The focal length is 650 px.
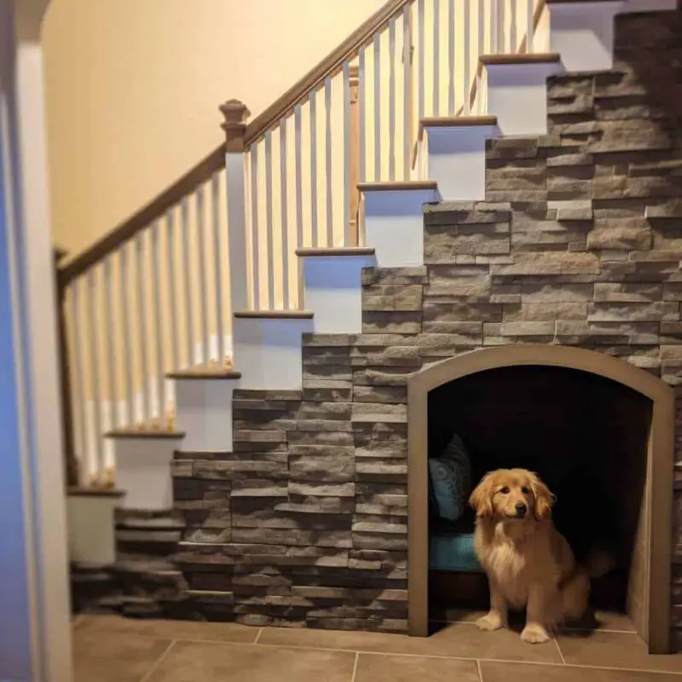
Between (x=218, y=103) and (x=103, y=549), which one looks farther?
(x=218, y=103)

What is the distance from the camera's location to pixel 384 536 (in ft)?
6.49

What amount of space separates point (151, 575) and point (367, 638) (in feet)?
2.34

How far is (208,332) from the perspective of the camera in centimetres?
202

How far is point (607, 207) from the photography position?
1819mm

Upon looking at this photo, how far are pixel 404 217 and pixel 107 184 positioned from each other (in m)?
1.47

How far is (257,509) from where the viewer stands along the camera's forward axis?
203 centimetres

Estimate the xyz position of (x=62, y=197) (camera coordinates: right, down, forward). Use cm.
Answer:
(-89, -46, 208)

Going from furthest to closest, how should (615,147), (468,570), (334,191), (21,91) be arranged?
(334,191), (468,570), (615,147), (21,91)

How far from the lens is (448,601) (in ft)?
7.17

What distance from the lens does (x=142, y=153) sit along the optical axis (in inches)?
111

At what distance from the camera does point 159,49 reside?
2842 millimetres

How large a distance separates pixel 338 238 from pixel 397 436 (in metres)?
1.06

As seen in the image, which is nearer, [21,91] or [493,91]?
[21,91]

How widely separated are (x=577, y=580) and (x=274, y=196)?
5.56 ft

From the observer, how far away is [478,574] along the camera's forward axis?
2.15 meters

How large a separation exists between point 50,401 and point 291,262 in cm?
145

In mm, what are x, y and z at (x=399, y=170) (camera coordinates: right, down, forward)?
(217, -634, 2408)

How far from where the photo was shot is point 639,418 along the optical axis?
1.96m

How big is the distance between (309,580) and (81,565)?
0.74 m

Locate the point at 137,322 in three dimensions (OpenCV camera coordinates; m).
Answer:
(-0.61, -0.06, 1.95)

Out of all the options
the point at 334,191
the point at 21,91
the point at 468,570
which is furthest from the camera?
the point at 334,191
